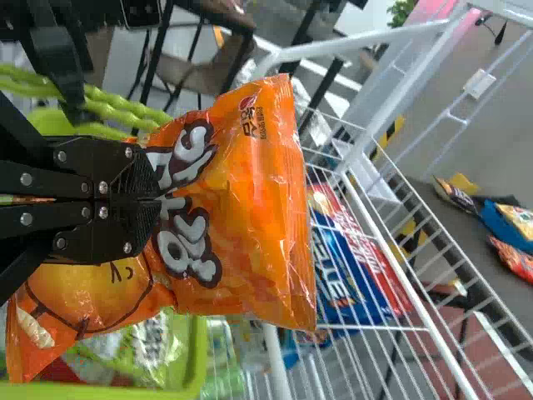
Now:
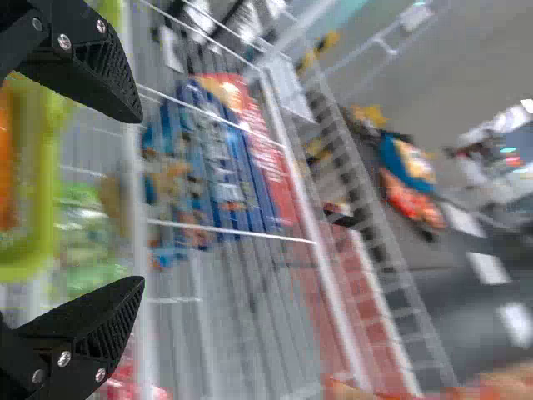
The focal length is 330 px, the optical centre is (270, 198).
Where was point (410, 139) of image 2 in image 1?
[513, 201]
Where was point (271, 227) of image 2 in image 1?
[383, 319]
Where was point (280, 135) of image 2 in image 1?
[370, 226]
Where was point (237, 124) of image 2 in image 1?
[330, 226]
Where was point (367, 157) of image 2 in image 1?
[468, 229]
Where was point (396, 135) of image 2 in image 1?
[495, 199]
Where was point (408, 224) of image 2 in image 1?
out of view
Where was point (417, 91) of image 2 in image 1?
[505, 151]
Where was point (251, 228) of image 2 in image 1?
[363, 322]
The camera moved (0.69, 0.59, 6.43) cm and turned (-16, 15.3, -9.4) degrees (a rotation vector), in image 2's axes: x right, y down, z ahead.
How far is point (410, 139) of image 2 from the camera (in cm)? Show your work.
Same point in image 1: (513, 201)
Lens distortion: small
With the camera's turn undone = (513, 201) rotated by (16, -15.3, 9.4) degrees = (404, 142)
Disparity in x = 404 - 410 = -6 px, too small to triangulate
Depth by eye ≈ 163.5 cm
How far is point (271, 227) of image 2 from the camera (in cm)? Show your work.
Same point in image 1: (383, 319)
Lens distortion: small
With the camera's turn undone = (383, 319) rotated by (16, -15.3, 9.4) degrees = (275, 227)
Disparity in x = 275 - 271 = 4 px, too small to triangulate
Depth by eye ≈ 45.2 cm
